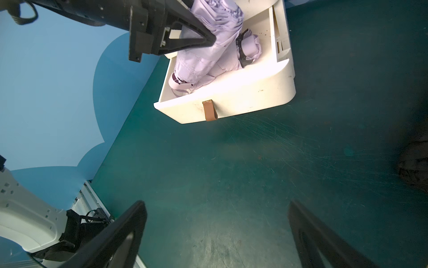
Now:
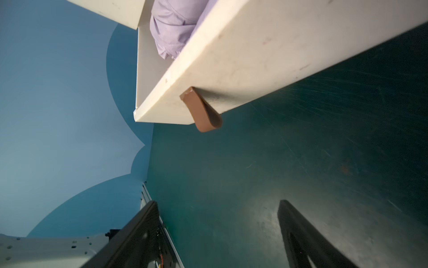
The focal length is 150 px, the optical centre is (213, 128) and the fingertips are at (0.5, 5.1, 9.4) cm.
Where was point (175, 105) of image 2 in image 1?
[195, 106]
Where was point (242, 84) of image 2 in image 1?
[229, 106]
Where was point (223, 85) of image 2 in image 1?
[222, 104]
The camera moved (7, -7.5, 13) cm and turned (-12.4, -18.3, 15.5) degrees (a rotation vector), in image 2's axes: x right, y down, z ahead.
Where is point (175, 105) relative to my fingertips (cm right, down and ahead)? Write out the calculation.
Same point in image 1: (195, 106)
Lens distortion: small
Corrected for the turn = (195, 106) rotated by (12.4, 18.3, -15.5) degrees = (233, 70)
Shift in x = 233 - 175 = 58 px
Pixels from centre = 233 - 213 = 20 px
Depth = (focal length * move right - pixels from centre * move ahead) / shift = (150 * 7 - 20 * 13) / 58 = (1050 - 260) / 58 = 790 / 58 = 13.6 cm
Right of the camera ≈ -3.4 cm
Down from the camera ≈ -1.9 cm
From the fingertips = (right, down, depth) - fingertips = (-3.4, -1.9, 13.6) - (0.5, 5.1, 9.4) = (-3.9, -7.0, 4.2) cm
Between the fingers? no
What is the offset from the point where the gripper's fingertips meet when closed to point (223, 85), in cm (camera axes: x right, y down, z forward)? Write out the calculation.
Same point in image 1: (222, 104)
Lens distortion: small
Corrected for the turn = (222, 104) rotated by (12.4, 18.3, -15.5) degrees = (262, 57)
Shift in x = 262 - 223 = 39 px
Pixels from centre = 262 - 213 = 49 px
Depth = (focal length * move right - pixels from centre * move ahead) / shift = (150 * 7 - 49 * 13) / 39 = (1050 - 637) / 39 = 413 / 39 = 10.6 cm
Right of the camera ≈ 0.7 cm
Down from the camera ≈ -2.8 cm
From the fingertips = (right, down, depth) - fingertips = (0.7, -2.8, 10.6) - (0.5, 5.1, 9.4) = (0.2, -7.9, 1.2) cm
Between the fingers? no
